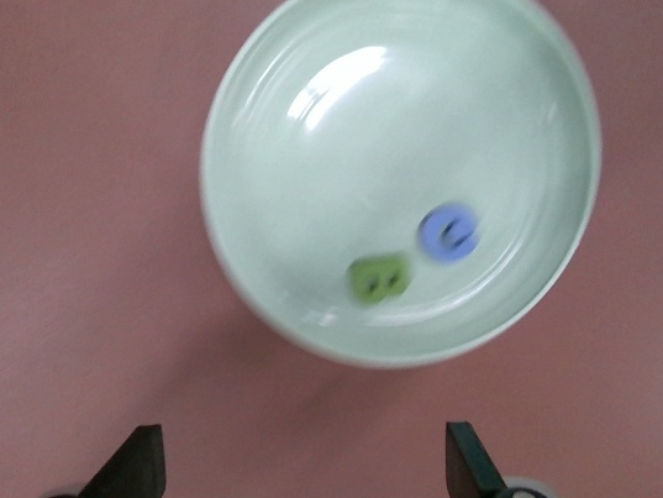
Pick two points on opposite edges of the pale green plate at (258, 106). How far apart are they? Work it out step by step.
Physical size ~ 19.5 cm
Edge pixels: (241, 50), (560, 273)
Apparent size = sqrt((560 - 241)**2 + (273 - 50)**2) = 389 px
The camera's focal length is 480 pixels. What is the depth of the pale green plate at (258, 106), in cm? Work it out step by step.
Distance from the camera = focal length * physical size / apparent size = 480 * 19.5 / 389 = 24.1 cm
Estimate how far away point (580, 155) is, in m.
0.242
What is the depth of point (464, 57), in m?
0.243
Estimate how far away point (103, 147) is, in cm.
24.8
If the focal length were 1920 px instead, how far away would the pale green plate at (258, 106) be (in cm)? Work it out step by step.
Distance from the camera = focal length * physical size / apparent size = 1920 * 19.5 / 389 = 96.2 cm
